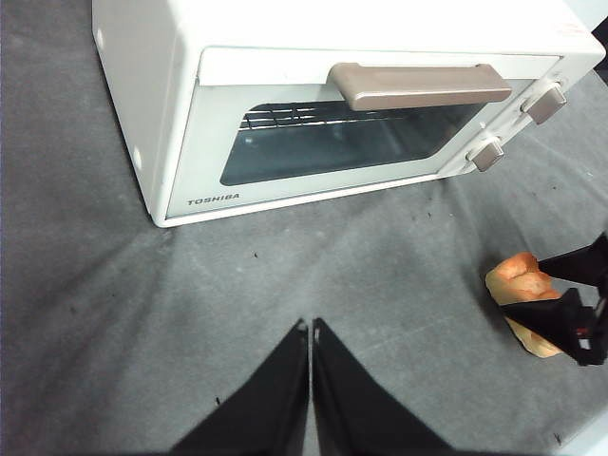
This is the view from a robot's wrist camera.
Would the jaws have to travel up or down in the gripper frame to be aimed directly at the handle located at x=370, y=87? Up
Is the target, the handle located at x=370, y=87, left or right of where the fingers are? Right
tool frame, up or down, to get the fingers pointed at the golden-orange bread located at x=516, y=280 Down
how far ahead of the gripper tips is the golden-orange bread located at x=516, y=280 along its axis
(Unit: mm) 284 mm
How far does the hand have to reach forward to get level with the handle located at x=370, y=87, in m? 0.147 m
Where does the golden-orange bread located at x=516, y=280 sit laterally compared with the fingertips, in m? 0.205 m right
